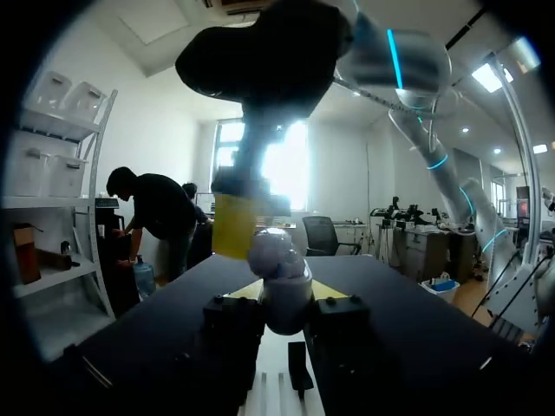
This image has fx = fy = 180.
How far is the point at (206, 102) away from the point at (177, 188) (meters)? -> 2.12 m
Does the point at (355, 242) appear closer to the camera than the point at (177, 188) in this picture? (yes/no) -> no
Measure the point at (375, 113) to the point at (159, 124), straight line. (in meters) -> 3.38 m
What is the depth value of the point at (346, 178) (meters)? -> 2.93 m
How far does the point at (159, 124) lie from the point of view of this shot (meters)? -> 1.86 m
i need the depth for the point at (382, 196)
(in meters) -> 2.89 m
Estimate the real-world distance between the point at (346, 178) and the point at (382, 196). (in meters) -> 0.74 m
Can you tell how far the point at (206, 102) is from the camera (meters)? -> 2.33 m
